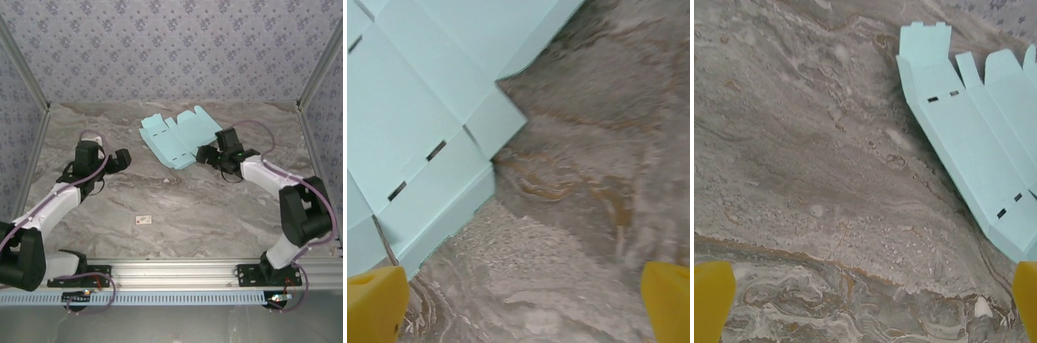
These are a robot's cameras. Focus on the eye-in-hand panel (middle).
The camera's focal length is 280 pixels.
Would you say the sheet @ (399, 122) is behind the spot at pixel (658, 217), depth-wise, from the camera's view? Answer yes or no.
yes
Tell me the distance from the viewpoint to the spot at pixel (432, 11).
9.0 inches
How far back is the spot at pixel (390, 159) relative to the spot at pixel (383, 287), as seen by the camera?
5.9 inches
